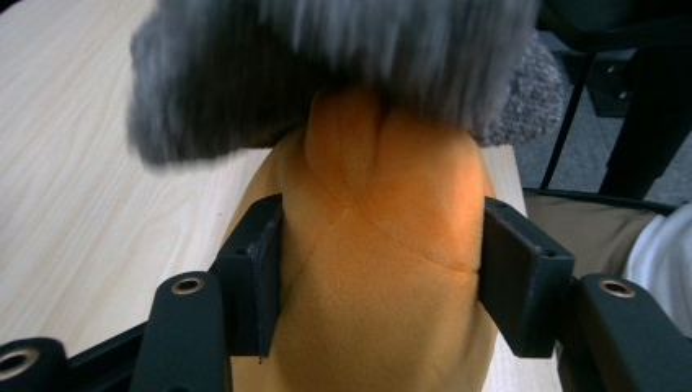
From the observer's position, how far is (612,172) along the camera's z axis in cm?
46.5

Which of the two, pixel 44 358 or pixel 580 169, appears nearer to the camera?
pixel 44 358

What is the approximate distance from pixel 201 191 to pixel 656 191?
1199 mm

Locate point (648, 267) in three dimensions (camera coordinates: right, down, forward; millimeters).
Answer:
(246, 57, 286)

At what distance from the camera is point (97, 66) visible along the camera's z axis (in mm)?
367

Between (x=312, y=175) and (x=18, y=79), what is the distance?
1.466ft

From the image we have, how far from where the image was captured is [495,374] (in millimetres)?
178

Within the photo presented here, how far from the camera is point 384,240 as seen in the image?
0.08 m

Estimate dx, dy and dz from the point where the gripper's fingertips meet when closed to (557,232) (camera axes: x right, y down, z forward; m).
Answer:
(0.194, 0.028, 0.227)

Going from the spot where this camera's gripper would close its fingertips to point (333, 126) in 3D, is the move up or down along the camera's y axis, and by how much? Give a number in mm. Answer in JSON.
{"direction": "up", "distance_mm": 24}

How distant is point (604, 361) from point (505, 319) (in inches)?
0.98

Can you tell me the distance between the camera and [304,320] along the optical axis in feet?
0.26

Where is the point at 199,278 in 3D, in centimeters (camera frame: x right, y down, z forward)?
(-2.8, 1.6, 6.9)

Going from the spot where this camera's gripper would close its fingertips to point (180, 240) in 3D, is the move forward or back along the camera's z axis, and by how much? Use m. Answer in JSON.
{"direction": "forward", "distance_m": 0.124}

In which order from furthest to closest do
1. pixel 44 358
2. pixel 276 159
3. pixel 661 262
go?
1. pixel 661 262
2. pixel 276 159
3. pixel 44 358

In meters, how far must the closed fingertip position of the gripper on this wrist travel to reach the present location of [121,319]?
0.18

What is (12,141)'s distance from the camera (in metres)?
0.31

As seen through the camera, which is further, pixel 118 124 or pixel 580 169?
pixel 580 169

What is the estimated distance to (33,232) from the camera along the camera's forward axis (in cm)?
25.0

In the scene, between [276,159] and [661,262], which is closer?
[276,159]

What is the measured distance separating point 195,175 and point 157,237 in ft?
0.18

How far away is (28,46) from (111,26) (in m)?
0.09

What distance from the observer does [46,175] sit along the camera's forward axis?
282mm

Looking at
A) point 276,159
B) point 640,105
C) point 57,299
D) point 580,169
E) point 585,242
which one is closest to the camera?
point 276,159

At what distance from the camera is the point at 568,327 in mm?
71

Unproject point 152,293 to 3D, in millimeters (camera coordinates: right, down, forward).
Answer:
(-119, 60, 217)

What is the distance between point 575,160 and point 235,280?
4.033ft
